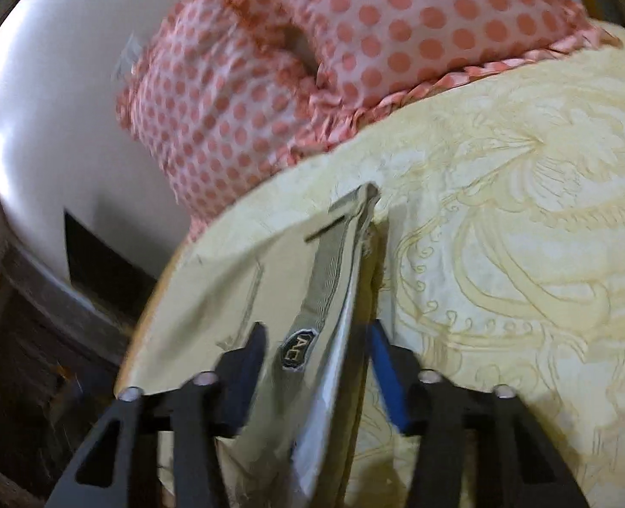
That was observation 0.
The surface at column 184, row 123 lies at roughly 43.9 cm from the camera.
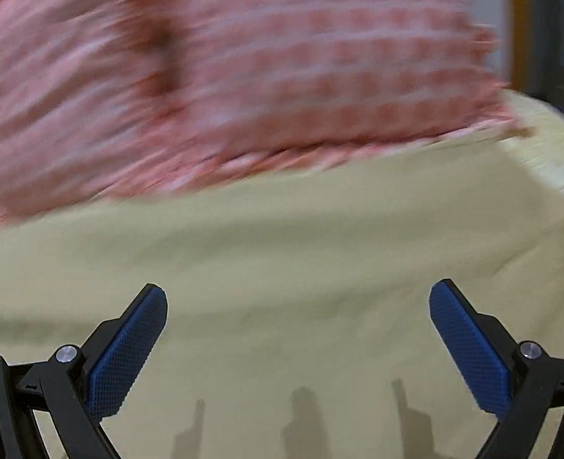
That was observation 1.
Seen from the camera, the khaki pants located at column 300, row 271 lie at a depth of 25.0 cm.
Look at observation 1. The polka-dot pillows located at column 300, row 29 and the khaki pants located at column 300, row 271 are 22.9 cm apart.
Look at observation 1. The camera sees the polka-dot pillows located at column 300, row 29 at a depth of 26.5 cm.
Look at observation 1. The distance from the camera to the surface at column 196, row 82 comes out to 33.4 cm.
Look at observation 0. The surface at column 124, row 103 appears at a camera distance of 50.0 cm.
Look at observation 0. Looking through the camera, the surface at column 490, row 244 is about 11.2 cm away.
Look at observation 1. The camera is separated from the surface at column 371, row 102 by 31.0 cm.
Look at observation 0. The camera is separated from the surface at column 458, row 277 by 11.6 cm.
